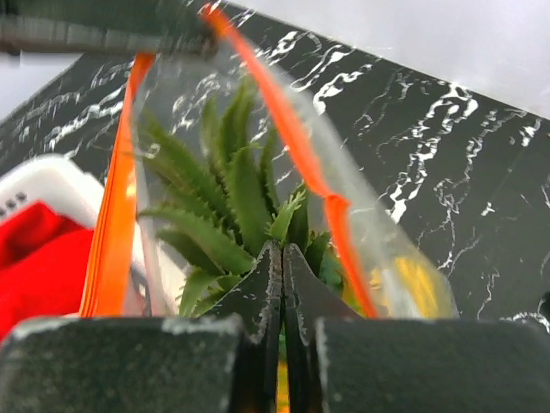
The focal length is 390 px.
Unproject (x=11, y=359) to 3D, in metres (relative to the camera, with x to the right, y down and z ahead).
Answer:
(-0.021, 0.012, 0.032)

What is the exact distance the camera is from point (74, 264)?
31.4 cm

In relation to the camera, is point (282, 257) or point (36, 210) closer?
point (282, 257)

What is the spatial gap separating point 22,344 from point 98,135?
0.529 meters

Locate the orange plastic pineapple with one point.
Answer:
[224, 198]

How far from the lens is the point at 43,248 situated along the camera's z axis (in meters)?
0.327

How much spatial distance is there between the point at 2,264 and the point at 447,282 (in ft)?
1.238

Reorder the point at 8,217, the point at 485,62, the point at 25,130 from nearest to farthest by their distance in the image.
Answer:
the point at 8,217
the point at 485,62
the point at 25,130

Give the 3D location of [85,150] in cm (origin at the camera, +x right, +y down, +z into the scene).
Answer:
(-24.0, -7.1, 49.9)

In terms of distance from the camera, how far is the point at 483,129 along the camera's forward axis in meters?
0.405

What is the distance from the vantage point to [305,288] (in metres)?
0.097

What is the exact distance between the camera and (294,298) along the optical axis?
9.1cm

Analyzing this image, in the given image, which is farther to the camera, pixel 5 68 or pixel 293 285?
pixel 5 68

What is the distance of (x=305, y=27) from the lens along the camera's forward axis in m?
0.536

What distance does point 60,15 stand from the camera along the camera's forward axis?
0.136m

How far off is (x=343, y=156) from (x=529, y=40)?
0.662 feet

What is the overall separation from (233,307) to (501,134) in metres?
0.409

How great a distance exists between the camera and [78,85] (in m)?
0.568
